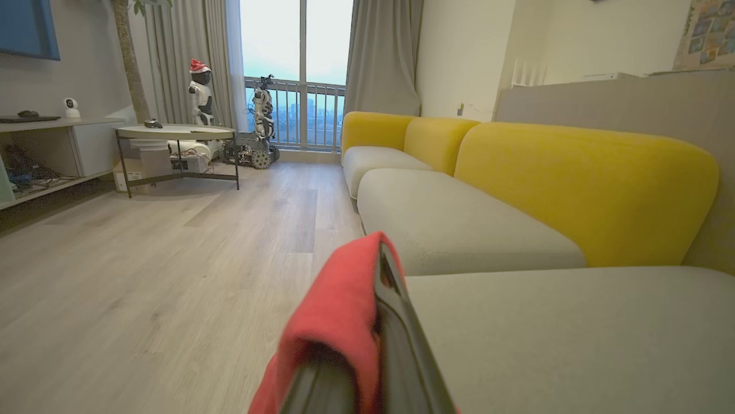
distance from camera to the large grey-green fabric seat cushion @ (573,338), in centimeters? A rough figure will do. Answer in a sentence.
Seen from the camera, the large grey-green fabric seat cushion @ (573,338) lies at a depth of 43 cm.
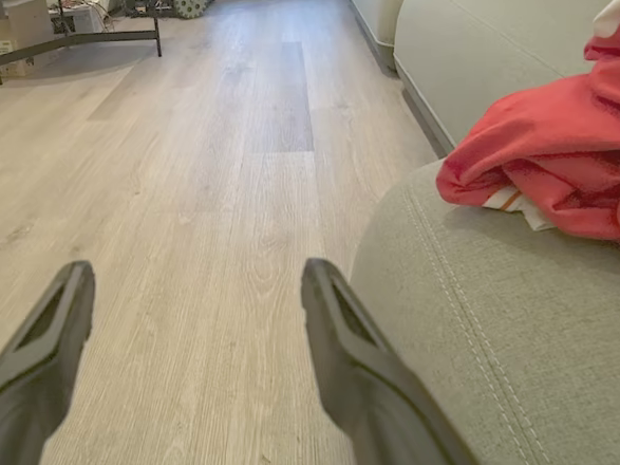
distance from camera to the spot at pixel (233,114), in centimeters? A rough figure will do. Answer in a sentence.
Seen from the camera, the spot at pixel (233,114) lies at a depth of 163 cm.
